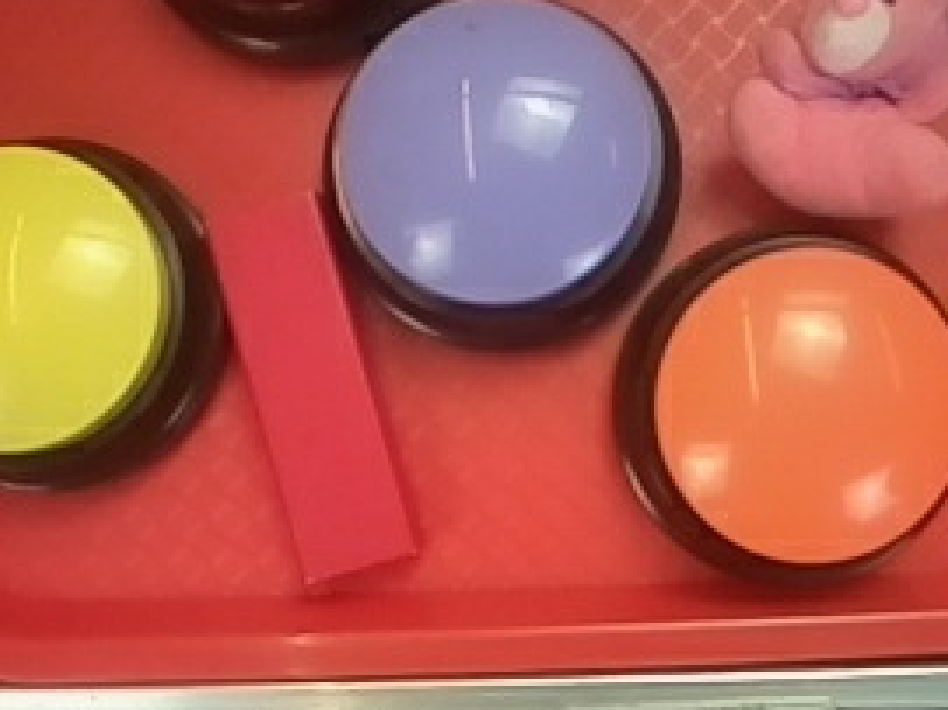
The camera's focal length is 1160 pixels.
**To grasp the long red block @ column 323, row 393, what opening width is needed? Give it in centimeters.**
3.0 centimeters.

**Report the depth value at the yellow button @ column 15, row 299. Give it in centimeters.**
26.4 centimeters.

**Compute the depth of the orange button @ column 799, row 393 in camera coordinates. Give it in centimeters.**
26.2 centimeters.

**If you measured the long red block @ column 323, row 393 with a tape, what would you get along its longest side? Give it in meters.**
0.095 meters.

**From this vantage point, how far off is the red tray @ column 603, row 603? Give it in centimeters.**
28.8 centimeters.

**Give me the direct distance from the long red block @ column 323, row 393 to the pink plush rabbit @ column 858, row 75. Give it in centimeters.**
14.9 centimeters.

